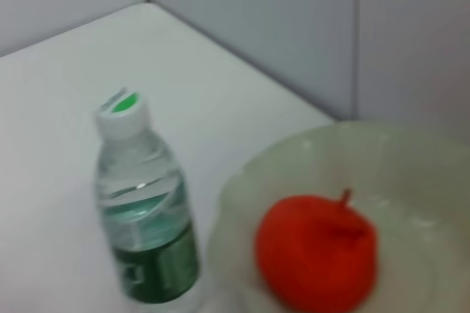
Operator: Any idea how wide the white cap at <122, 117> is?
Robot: The white cap at <122, 117> has a width of 3.0 centimetres.
